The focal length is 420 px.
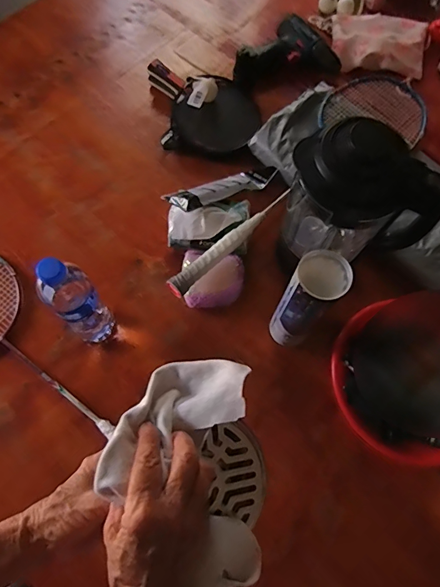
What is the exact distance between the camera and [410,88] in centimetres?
88.1

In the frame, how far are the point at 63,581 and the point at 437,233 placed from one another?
106.8 centimetres

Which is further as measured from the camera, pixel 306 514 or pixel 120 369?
pixel 120 369

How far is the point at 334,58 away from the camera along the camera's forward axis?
0.885 m

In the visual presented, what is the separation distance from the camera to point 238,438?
39.9 centimetres

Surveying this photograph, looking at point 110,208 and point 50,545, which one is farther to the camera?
point 110,208

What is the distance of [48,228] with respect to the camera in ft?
2.480

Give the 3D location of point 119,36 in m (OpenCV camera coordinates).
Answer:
(-0.228, -0.579, 0.951)

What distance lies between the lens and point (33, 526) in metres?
0.337

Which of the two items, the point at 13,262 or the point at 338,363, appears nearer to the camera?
the point at 338,363

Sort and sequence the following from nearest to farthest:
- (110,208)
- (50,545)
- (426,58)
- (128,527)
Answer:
(128,527) → (50,545) → (110,208) → (426,58)

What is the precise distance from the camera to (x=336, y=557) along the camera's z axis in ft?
1.863

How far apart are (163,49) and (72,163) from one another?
36.1 centimetres

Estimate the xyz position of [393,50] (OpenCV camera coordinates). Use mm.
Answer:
(367, -513, 890)

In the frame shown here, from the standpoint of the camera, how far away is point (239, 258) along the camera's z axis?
2.333 feet

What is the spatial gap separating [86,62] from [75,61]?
23mm

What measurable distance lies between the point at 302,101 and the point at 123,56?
16.49 inches

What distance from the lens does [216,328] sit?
2.323ft

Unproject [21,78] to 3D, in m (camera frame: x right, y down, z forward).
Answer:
(-0.407, -0.442, 0.865)

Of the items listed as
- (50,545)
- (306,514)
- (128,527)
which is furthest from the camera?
(306,514)

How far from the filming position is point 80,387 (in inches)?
26.84

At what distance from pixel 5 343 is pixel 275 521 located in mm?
500

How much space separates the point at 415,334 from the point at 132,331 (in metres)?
0.458
